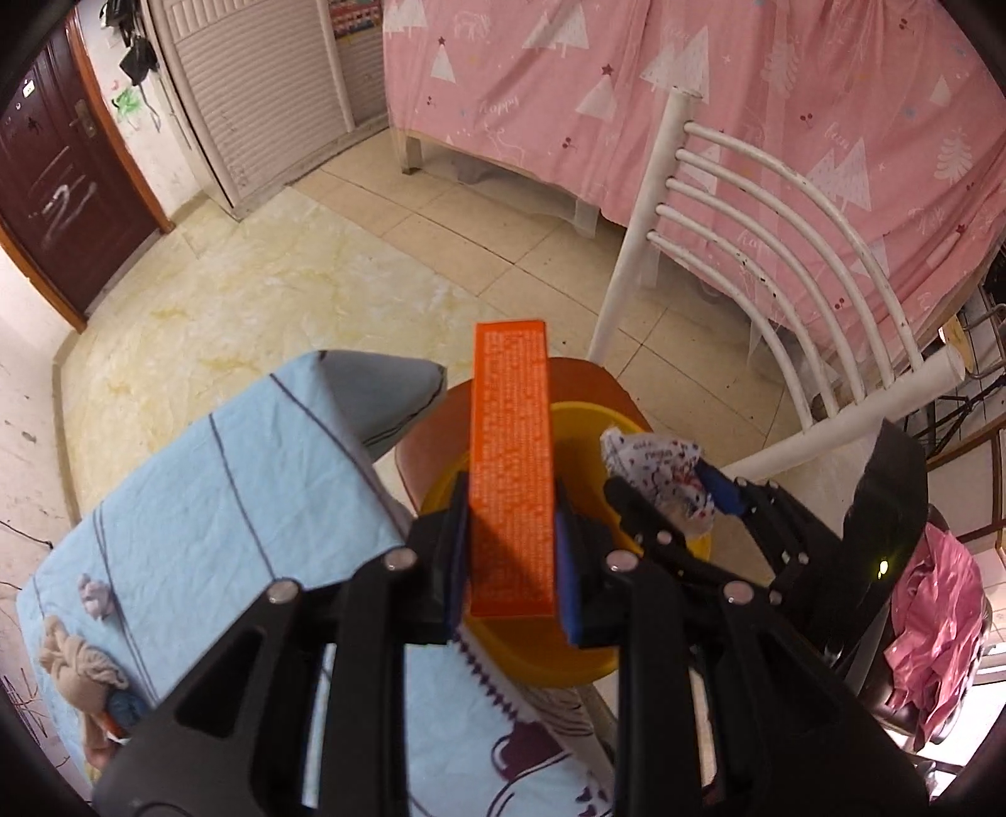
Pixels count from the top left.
From the camera, how far is the long orange box?

~10.5 centimetres

Can you estimate how far the light blue cloth at [267, 489] is from the long orange box at [511, 483]?

~16.3 centimetres

From this photo, how wide is the long orange box?

~2.3 centimetres

